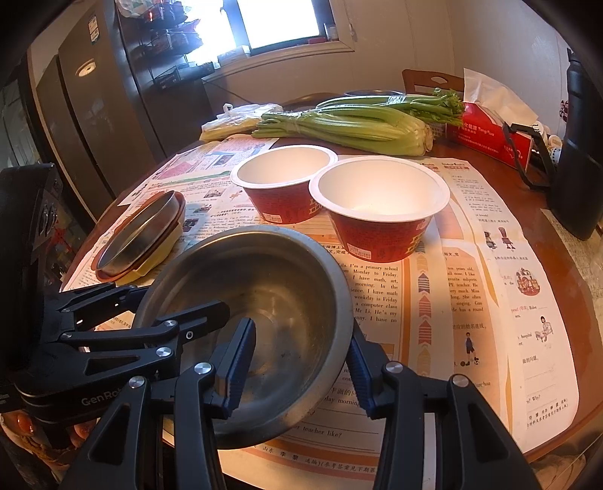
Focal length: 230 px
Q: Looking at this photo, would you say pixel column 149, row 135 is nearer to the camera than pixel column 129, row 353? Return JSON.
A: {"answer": false}
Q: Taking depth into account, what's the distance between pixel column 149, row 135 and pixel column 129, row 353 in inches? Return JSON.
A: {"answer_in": 42.3}
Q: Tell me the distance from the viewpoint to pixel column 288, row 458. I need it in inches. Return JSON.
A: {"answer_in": 3.8}
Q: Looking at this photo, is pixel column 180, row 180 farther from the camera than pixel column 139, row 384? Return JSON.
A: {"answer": true}
